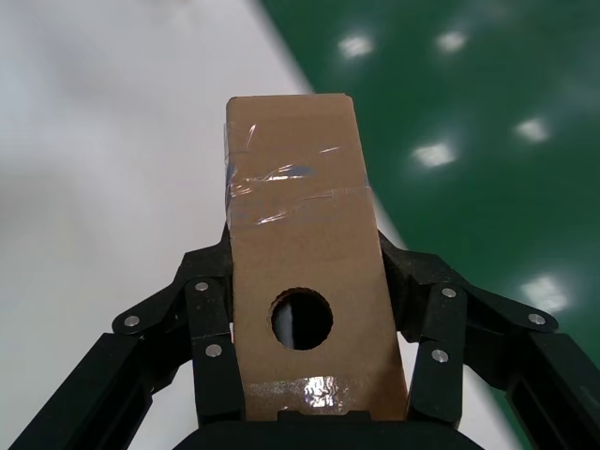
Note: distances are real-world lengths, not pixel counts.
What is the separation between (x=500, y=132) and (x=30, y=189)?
72.6 cm

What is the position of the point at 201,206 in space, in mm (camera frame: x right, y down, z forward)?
(-133, -24, 541)

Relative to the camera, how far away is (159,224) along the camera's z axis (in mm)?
518

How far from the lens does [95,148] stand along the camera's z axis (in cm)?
55.5

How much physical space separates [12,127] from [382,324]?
2.034ft

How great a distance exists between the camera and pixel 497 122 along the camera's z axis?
2.372 feet

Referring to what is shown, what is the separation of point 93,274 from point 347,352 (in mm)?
434

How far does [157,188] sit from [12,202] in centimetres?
18.0

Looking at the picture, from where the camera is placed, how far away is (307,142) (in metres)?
0.153

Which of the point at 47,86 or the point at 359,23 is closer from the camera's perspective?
the point at 47,86

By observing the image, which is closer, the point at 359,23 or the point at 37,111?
the point at 37,111

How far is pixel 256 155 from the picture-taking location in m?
0.149

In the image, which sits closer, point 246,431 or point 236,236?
point 246,431

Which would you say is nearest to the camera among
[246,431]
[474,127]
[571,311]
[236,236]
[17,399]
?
[246,431]

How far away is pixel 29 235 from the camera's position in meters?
0.479

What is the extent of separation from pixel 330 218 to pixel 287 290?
0.095 feet

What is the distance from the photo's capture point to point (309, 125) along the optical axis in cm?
15.6

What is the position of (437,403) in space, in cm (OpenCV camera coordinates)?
(2.6, 3.4, 7.9)

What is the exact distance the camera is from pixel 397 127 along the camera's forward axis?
68.1 centimetres

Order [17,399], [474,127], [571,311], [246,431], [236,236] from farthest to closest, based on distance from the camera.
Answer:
1. [474,127]
2. [571,311]
3. [17,399]
4. [236,236]
5. [246,431]

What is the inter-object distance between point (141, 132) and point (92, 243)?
0.184m

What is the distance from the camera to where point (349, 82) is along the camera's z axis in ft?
2.341

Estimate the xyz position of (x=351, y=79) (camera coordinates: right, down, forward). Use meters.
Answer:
(0.088, -0.253, 0.718)
